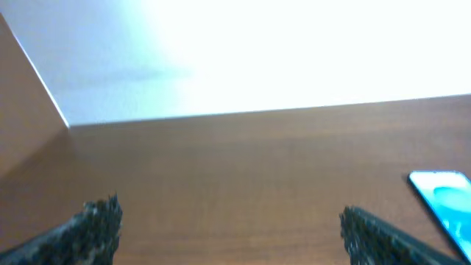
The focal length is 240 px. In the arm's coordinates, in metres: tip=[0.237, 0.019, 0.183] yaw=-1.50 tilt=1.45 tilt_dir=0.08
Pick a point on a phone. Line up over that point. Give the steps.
Phone: pixel (442, 187)
Spot straight below the gripper: below the image
Offset right in the image ≈ 0.278 m
Offset up in the image ≈ 0.184 m
Image right, in the arm's axes = (cos(yaw), sin(yaw)) = (cos(-1.50), sin(-1.50)) = (0.071, -0.997)
Image up, in the arm's axes = (-sin(yaw), cos(yaw)) = (0.997, 0.071)
Move = offset right × image right + offset up × image up = 0.278 × (0.071, -0.997) + 0.184 × (0.997, 0.071) = (0.203, -0.264) m
Goal = tip + move = (0.237, 0.019) + (0.203, -0.264) = (0.440, -0.245) m
Length of the move = √(0.203² + (-0.264)²) = 0.333 m
Lined up to begin with (within 0.02 m)? 0.333 ≥ 0.02, so no
